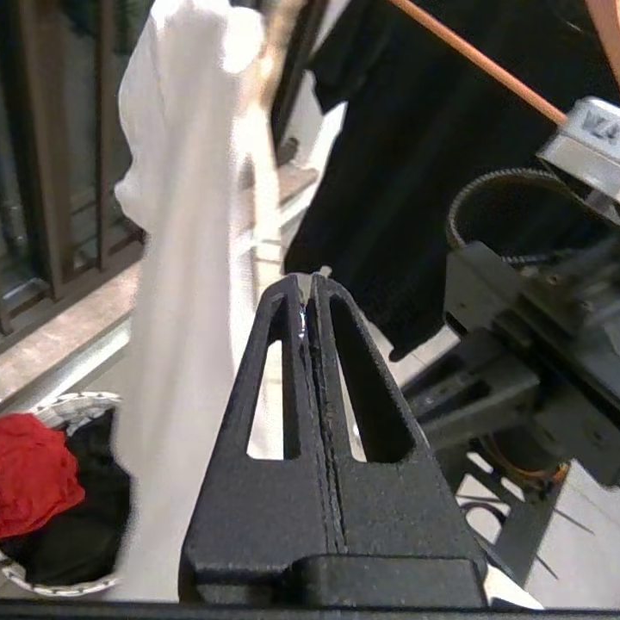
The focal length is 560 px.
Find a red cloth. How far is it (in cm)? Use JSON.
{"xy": [33, 489], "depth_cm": 96.9}
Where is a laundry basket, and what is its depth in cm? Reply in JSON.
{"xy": [78, 407], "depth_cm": 109.4}
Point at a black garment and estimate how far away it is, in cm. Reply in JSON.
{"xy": [67, 552], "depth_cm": 95.8}
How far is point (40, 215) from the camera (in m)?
1.01
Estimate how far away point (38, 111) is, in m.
0.81
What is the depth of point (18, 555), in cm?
97.2
